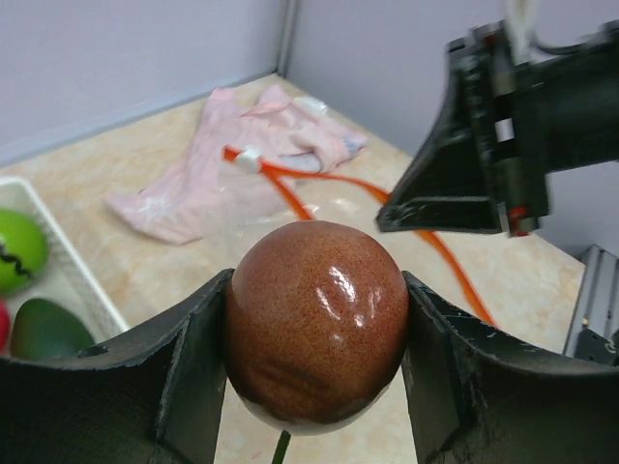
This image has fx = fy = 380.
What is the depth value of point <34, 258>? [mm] 353
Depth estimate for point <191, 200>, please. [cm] 46.5
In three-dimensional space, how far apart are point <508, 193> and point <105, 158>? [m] 0.536
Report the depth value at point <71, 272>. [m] 0.369
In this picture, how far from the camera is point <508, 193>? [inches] 7.6
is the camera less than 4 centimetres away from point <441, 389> No
